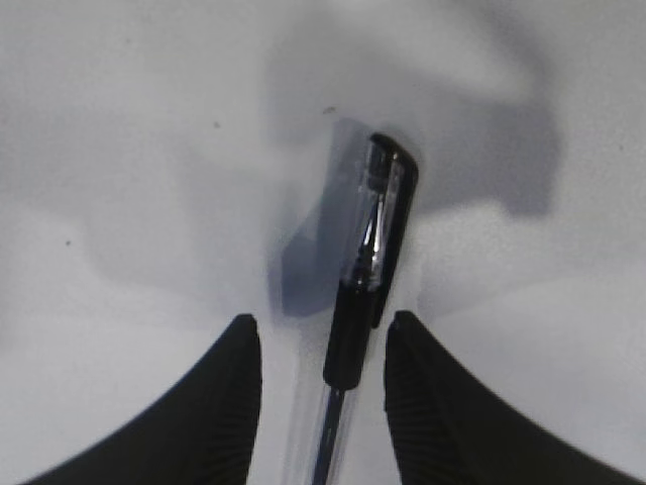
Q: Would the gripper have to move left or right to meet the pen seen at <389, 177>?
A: Aligning the TCP with the pen seen at <389, 177> requires a shift to the right.
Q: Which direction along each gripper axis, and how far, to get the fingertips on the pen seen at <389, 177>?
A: The hand-frame displacement from the fingertips to the pen seen at <389, 177> is 0.016 m right, 0.037 m up and 0.005 m forward.
